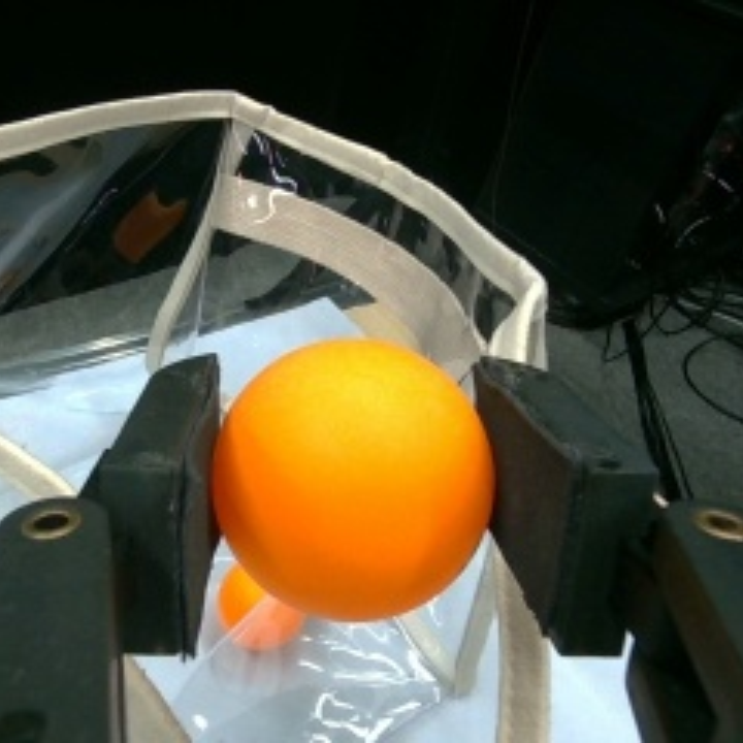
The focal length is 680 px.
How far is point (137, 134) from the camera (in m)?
0.269
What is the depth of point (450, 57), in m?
1.190
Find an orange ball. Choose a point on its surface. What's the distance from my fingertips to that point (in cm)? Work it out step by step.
Where the fingertips would meet: at (346, 409), depth ~ 11.2 cm
Orange ball: at (273, 623), depth ~ 29.1 cm
Forward = object depth - fingertip depth = 29.1 - 11.2 = 17.9 cm
Right of the fingertips ~ -1.7 cm
Down from the fingertips ~ 10.3 cm
Distance = sqrt(forward**2 + right**2 + down**2) = sqrt(17.9**2 + (-1.7)**2 + 10.3**2) = 20.7 cm
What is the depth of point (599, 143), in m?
1.327
